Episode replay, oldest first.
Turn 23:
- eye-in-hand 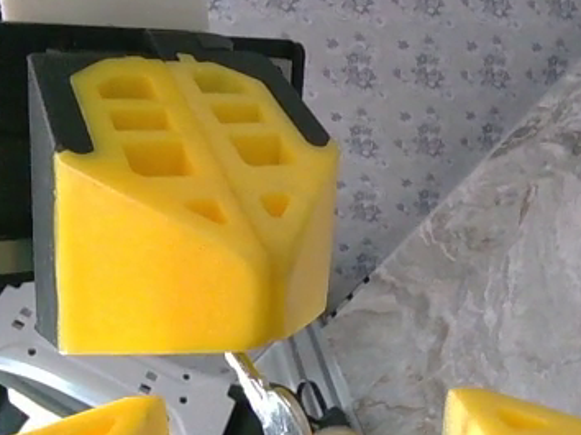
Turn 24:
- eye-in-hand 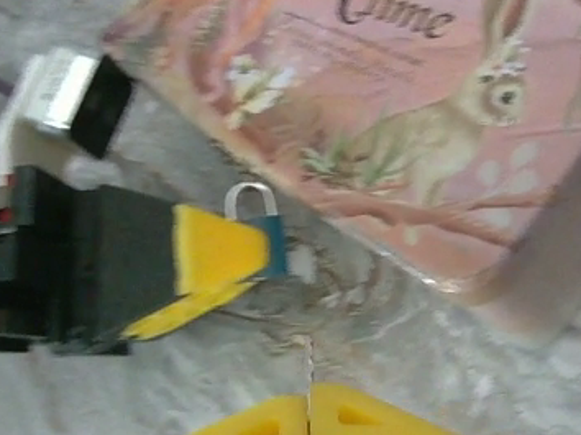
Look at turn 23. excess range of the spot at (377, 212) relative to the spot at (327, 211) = 0.711 m
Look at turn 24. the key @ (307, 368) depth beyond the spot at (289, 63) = 0.042 m
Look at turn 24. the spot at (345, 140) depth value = 0.218 m
